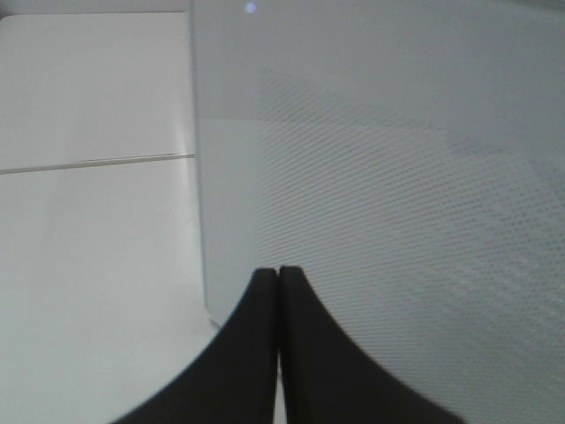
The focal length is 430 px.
**Question:** I'm trying to tell which is farther from the camera, the microwave door at (397,177) or the spot at (521,195). Return JSON.
**Answer:** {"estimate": "microwave door at (397,177)"}

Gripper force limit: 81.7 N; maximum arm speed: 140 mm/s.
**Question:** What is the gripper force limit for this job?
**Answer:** 81.7 N

**Question:** closer to camera: the spot at (243,28) or the spot at (174,64)? Return JSON.
**Answer:** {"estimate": "spot at (243,28)"}

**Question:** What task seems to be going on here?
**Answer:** Possibly moving a door-like panel

**Question:** Depth to the spot at (173,215), please. Answer in cm. Return JSON.
**Answer:** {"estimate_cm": 42.0}

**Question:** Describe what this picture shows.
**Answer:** A black gripper points at a large grey panel with a fine dotted mesh area, with a pale surface crossed by thin dark lines behind it.

